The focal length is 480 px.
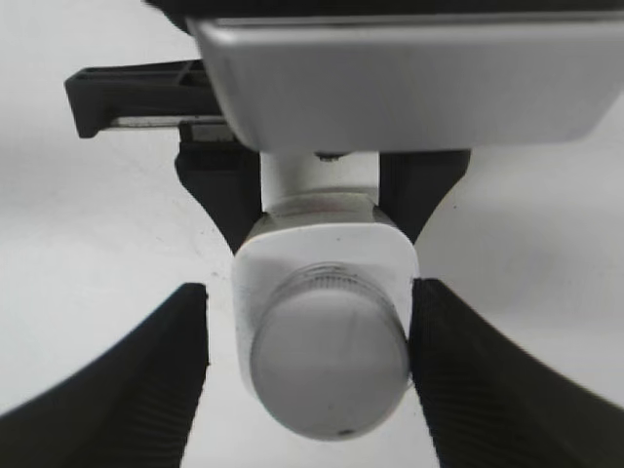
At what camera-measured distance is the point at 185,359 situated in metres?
0.101

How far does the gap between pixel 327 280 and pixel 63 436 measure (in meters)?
0.069

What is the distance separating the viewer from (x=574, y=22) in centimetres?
6.8

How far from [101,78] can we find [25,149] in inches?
4.45

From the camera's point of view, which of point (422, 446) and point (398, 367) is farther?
point (422, 446)

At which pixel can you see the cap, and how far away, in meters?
(330, 363), 0.113 meters

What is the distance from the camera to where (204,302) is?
11.8 centimetres

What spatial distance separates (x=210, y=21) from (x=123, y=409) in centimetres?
5.6

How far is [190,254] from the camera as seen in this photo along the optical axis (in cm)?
24.0

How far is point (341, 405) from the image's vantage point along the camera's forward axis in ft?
0.375

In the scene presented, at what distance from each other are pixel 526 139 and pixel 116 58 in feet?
0.685

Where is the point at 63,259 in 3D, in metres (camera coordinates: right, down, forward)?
(-0.126, 0.022, 0.243)

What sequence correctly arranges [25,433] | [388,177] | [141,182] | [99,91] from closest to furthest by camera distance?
1. [25,433]
2. [99,91]
3. [388,177]
4. [141,182]

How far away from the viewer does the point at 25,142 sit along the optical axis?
0.779 ft

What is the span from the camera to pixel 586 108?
7.7cm

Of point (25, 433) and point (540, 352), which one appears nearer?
point (25, 433)

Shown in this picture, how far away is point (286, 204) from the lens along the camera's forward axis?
0.188 meters

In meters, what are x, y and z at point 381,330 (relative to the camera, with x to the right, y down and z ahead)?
(0.016, 0.027, 0.113)
